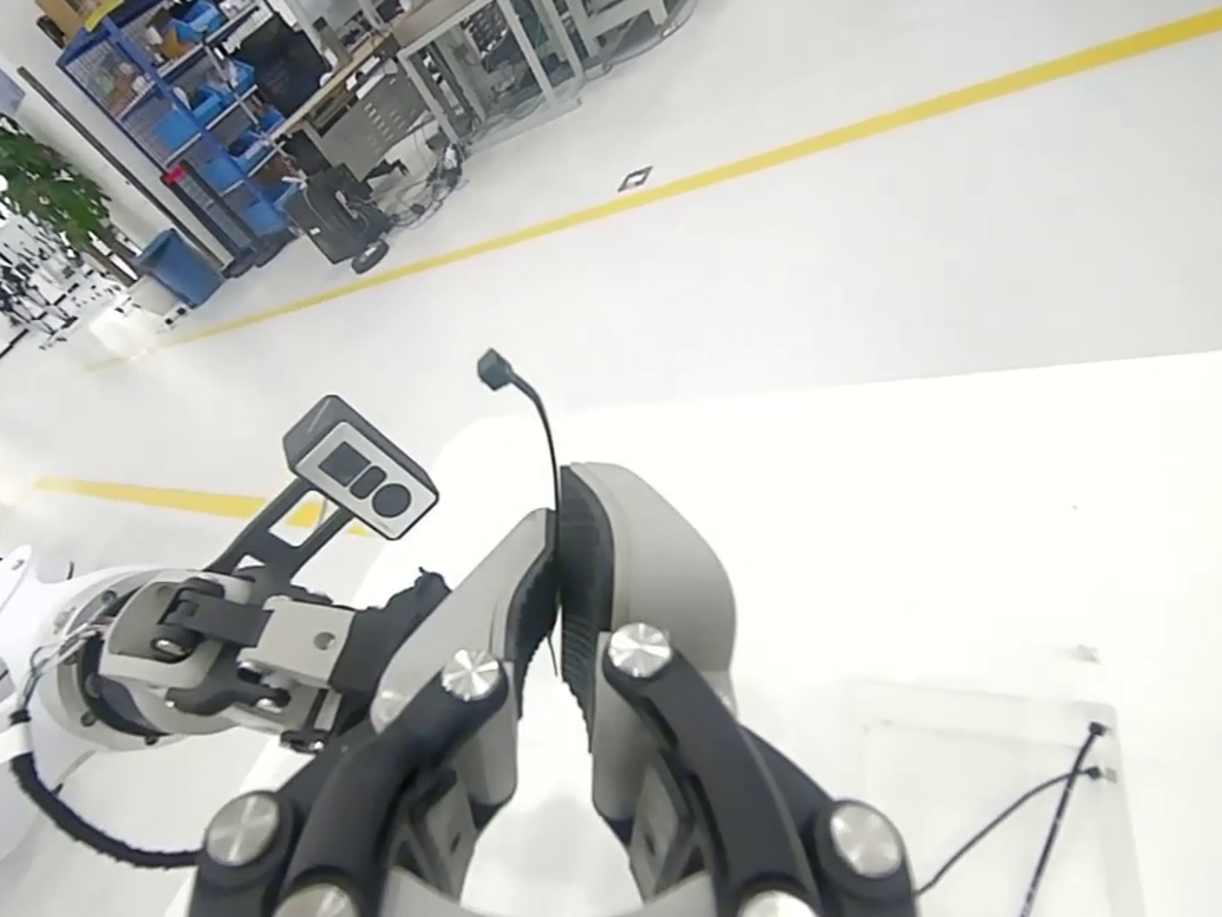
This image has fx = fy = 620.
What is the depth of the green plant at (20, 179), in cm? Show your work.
Physical size ≈ 52.3 cm
Edge pixels: (4, 204), (44, 145)
Size in the image = √((44 - 4)² + (204 - 145)²) = 71 px
Depth = focal length × physical size / size in the image = 620 × 52.3 / 71 = 456.7 cm
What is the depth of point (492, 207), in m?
3.077
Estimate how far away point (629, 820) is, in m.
0.091
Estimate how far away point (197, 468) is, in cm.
297.4
